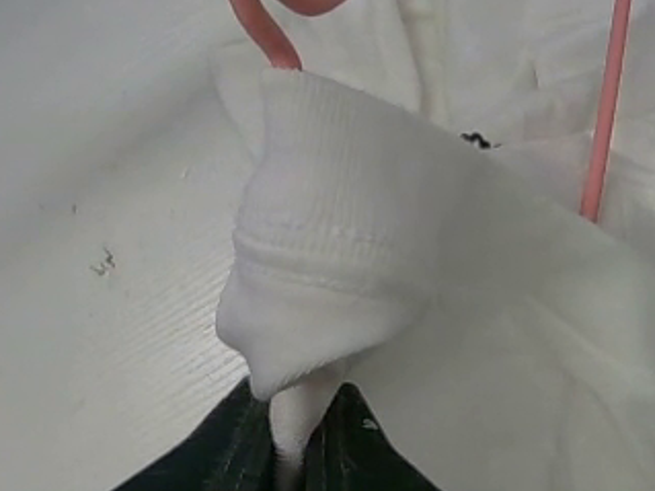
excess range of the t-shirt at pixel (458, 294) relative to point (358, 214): 1.5 inches
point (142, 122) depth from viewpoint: 16.8 inches
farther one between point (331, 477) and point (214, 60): Point (214, 60)
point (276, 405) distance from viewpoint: 4.5 inches
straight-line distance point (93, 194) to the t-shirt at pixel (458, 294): 12.4 inches
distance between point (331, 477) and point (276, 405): 0.9 inches
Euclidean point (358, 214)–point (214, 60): 12.8 inches
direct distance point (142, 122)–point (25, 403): 6.3 inches
